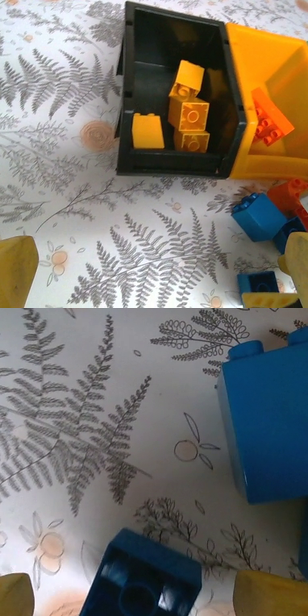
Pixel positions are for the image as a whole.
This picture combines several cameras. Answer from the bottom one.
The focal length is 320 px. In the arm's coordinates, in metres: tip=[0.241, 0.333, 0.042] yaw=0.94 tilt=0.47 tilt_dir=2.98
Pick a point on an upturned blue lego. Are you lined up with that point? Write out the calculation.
Upturned blue lego: at (139, 591)
Where the gripper would land: (139, 576)
Offset right in the picture ≈ 0.001 m
Offset up in the picture ≈ -0.006 m
Picture right, in the arm's axes = (cos(yaw), sin(yaw)) = (cos(0.94), sin(0.94)) = (0.590, 0.808)
Picture up, in the arm's axes = (-sin(yaw), cos(yaw)) = (-0.808, 0.590)
Move = offset right × picture right + offset up × picture up = 0.001 × (0.590, 0.808) + (-0.006) × (-0.808, 0.590) = (0.005, -0.003) m
Goal = tip + move = (0.241, 0.333) + (0.005, -0.003) = (0.246, 0.330) m
Length of the move = √(0.005² + (-0.003)²) = 0.006 m
Lined up (within 0.02 m)? 0.006 < 0.02, so yes
